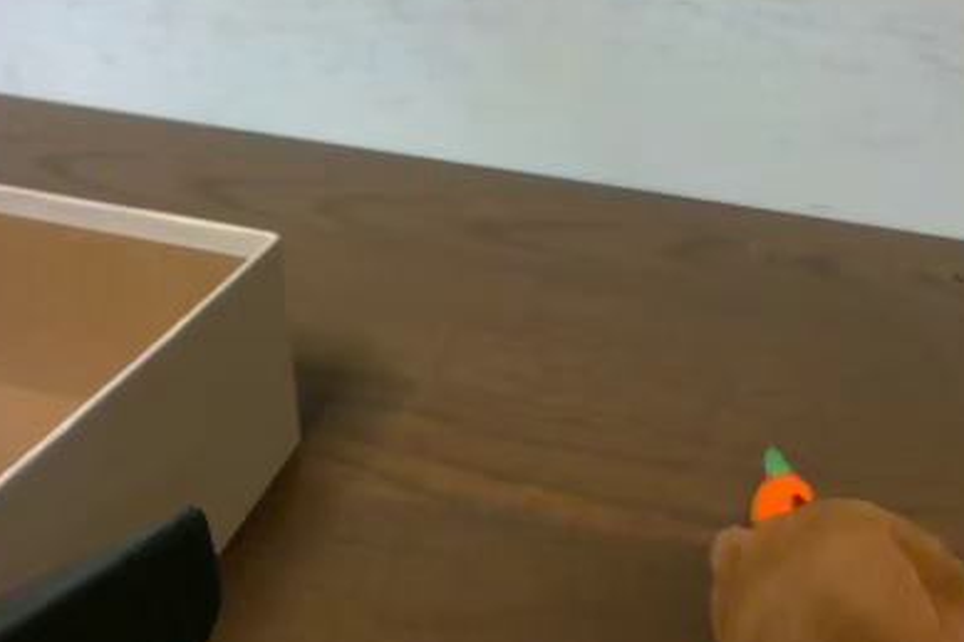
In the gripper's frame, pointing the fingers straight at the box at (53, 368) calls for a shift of 23cm to the left and 10cm down.
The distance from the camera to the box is 34cm.
